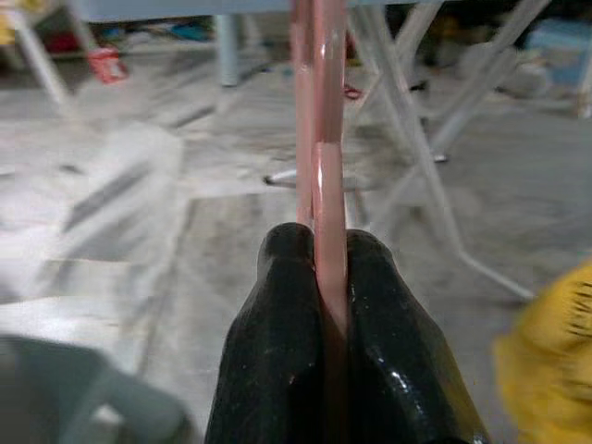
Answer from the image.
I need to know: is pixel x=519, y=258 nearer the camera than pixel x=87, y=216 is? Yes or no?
yes
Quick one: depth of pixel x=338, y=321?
approx. 0.067 meters
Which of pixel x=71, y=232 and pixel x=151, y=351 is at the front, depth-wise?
pixel x=151, y=351
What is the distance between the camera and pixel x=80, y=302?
approx. 0.973 meters
